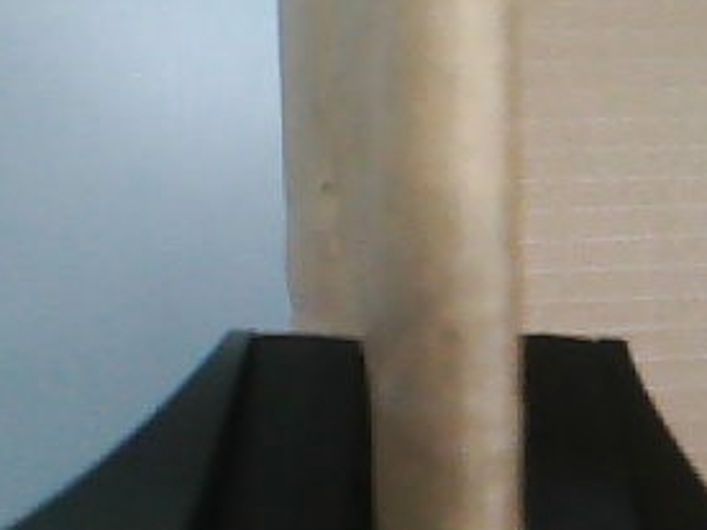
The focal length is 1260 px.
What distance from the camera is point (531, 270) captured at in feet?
1.07

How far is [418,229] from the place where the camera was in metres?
0.09

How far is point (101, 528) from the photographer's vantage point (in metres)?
0.08

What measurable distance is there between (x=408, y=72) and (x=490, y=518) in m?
0.03

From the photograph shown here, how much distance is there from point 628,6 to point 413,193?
0.24 meters

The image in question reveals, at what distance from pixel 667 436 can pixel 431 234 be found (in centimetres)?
2.6

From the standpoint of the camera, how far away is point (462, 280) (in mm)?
86

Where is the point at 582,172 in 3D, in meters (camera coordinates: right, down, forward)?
(0.058, -0.024, 0.321)

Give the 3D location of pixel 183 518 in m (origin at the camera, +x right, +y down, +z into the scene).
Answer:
(-0.010, 0.016, 0.081)

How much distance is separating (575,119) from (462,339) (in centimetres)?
24.2

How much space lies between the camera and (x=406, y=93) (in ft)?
0.29

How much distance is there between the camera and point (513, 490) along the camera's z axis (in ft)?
0.28

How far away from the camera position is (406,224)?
0.09 meters

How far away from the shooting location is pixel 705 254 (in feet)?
1.04

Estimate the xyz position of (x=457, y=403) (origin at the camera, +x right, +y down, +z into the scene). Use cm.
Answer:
(0.7, 0.9, 8.7)

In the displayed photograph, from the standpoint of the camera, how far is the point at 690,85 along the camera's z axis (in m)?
0.31

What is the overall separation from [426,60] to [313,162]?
0.07 meters
